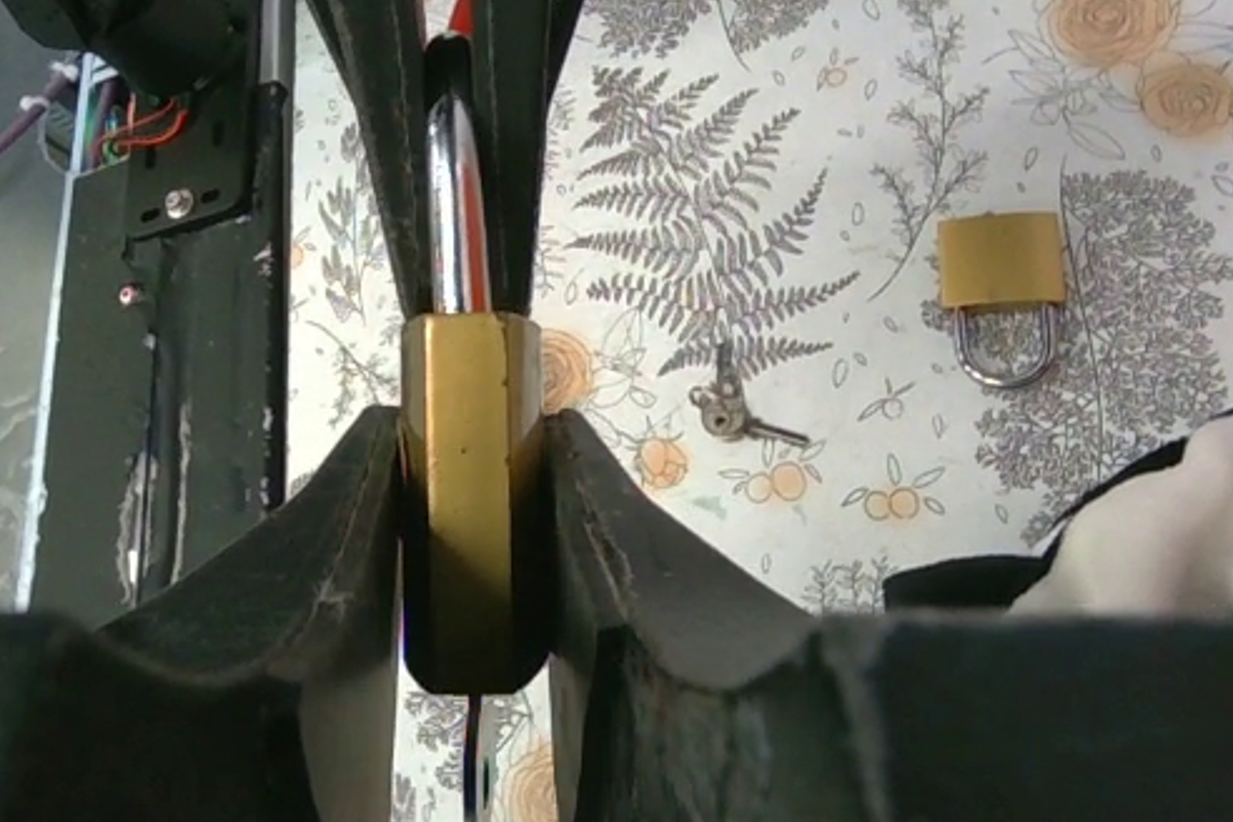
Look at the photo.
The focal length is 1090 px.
Prompt: Check the length of the brass padlock @ (1001, 251). Round it. Write numbers in words.
Response: Six centimetres.

